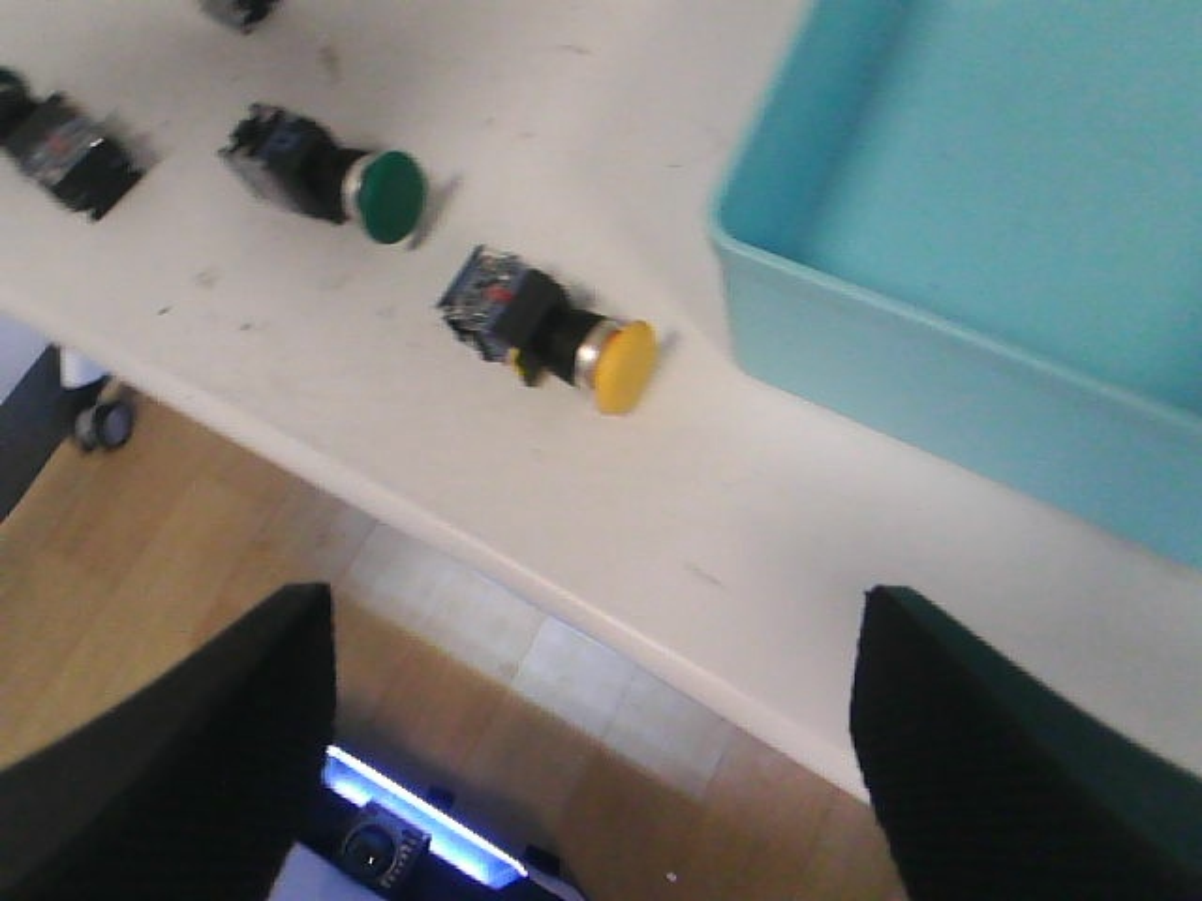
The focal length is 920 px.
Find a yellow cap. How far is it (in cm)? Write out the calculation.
Location: (624, 370)
Opposite edges: (605, 411), (643, 321)
Apparent size = √((643 − 605)² + (411 − 321)²) = 98 px
True size ≈ 3.6 cm
Distance from the camera = focal length × true size ÷ apparent size = 920 × 3.6 ÷ 98 = 33.8 cm
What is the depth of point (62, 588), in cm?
118.8
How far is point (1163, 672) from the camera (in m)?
0.31
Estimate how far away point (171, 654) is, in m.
1.14
